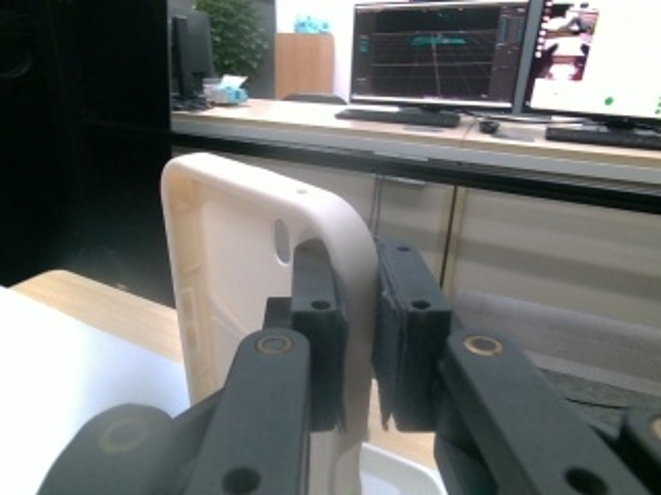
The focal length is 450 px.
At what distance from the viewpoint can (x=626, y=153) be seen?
3.961 ft

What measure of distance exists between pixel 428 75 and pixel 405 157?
0.699m

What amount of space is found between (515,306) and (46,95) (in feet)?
5.759

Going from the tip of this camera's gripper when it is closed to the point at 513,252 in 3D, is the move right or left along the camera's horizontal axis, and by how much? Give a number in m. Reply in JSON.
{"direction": "right", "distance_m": 0.555}

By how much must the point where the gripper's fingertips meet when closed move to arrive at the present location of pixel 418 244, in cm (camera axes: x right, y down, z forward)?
(28.6, -1.7, 139.4)

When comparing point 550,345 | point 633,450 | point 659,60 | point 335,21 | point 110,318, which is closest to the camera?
point 633,450

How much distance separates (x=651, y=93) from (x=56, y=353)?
163.8 centimetres

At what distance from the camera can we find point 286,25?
4.355 meters

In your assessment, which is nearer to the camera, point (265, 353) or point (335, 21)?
point (265, 353)

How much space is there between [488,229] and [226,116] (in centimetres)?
98.8

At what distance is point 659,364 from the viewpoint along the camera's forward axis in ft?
4.940

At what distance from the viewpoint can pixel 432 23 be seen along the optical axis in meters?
1.550

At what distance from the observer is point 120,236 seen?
1.575 m

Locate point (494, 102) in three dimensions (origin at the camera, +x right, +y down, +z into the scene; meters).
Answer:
(0.561, -0.500, 1.558)

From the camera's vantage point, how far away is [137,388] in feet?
1.426

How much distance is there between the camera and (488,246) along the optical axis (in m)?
1.423

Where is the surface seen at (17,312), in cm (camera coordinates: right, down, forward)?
(-39.5, 8.2, 54.6)

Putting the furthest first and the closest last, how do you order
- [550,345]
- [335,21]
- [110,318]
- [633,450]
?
1. [335,21]
2. [550,345]
3. [110,318]
4. [633,450]

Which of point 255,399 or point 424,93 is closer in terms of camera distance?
point 255,399

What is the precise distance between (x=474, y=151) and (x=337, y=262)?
4.209ft

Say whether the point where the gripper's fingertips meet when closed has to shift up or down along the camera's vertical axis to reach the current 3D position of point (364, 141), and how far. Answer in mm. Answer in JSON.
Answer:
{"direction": "up", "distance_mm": 330}

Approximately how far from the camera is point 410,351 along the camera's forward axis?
0.078 meters

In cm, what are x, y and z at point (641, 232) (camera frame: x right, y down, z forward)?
(83.3, -4.2, 123.4)

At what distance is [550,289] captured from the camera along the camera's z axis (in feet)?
4.580

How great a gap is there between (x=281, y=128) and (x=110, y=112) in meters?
0.549

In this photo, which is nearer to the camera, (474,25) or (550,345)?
(474,25)

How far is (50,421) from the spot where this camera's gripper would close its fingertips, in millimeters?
411
